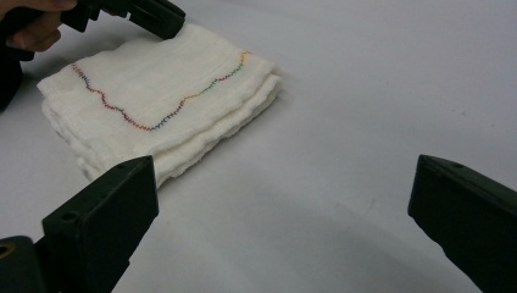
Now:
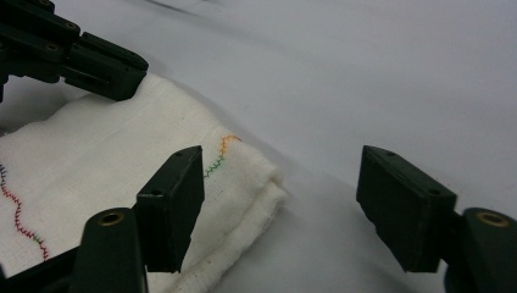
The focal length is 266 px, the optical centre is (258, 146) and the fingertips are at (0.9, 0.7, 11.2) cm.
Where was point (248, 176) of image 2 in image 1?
[258, 70]
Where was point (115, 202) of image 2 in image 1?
[171, 88]
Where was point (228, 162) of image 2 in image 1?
[245, 66]
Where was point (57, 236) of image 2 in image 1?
[133, 106]
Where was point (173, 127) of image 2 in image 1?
[208, 50]
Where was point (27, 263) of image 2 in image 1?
[112, 122]
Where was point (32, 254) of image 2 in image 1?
[116, 117]
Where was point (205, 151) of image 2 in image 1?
[230, 62]
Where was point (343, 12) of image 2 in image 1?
out of view
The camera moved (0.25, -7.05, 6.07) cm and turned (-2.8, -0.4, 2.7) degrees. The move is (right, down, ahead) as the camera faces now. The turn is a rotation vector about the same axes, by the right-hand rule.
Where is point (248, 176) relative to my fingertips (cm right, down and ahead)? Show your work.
In image 1: (258, 70)
Lens distortion: small
With the camera's turn undone = (258, 70) rotated by (2.8, 0.4, -2.7) degrees = (256, 56)
Parallax in y = 56 - 176 = -120 px
Pixels from centre = 56 - 146 = -90 px
Depth = (focal length * move down - pixels from centre * move ahead) / parallax = (266 * (-7.05) - (-90) * 6.07) / (-120) = (-1875.3 - (-546.3)) / (-120) = -1329 / (-120) = 11.1 cm
Right of the camera = (x - centre x) * depth / focal length = (248 - 258) * 11.1 / 266 = -0.4 cm
Down from the camera = (y - centre y) * depth / focal length = (176 - 146) * 11.1 / 266 = 1.3 cm
From the fingertips = (right, down, depth) - fingertips = (-0.4, 1.3, 11.1) - (0.9, 0.7, 11.2) = (-1.3, 0.6, -0.1) cm
Between the fingers? yes
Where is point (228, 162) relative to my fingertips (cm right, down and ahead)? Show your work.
In image 1: (245, 66)
Lens distortion: small
With the camera's turn undone = (245, 66) rotated by (2.8, 0.4, -2.7) degrees = (243, 52)
Parallax in y = 52 - 162 = -110 px
Pixels from centre = 52 - 146 = -94 px
Depth = (focal length * move down - pixels from centre * move ahead) / parallax = (266 * (-7.05) - (-94) * 6.07) / (-110) = (-1875.3 - (-570.58)) / (-110) = -1304.72 / (-110) = 11.9 cm
Right of the camera = (x - centre x) * depth / focal length = (228 - 258) * 11.9 / 266 = -1.3 cm
Down from the camera = (y - centre y) * depth / focal length = (162 - 146) * 11.9 / 266 = 0.7 cm
From the fingertips = (right, down, depth) - fingertips = (-1.3, 0.7, 11.9) - (0.9, 0.7, 11.2) = (-2.2, 0.0, 0.7) cm
Between the fingers? maybe
